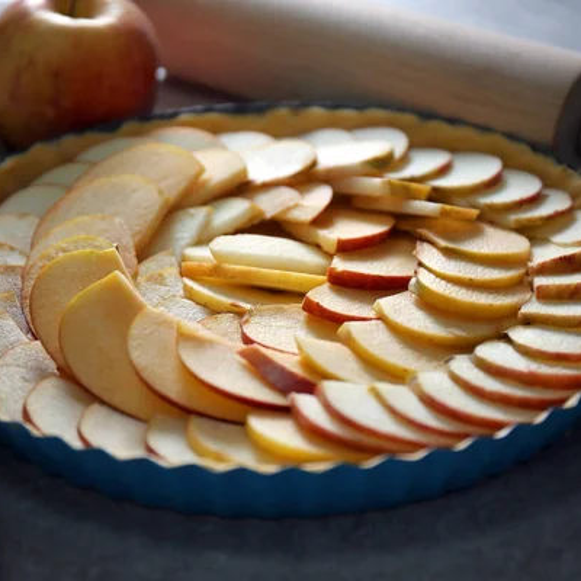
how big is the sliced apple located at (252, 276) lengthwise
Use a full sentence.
At its longest, the sliced apple located at (252, 276) measures roughly 5.3cm.
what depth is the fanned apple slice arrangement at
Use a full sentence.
From where the picture was taken, the fanned apple slice arrangement is about 60.8cm away.
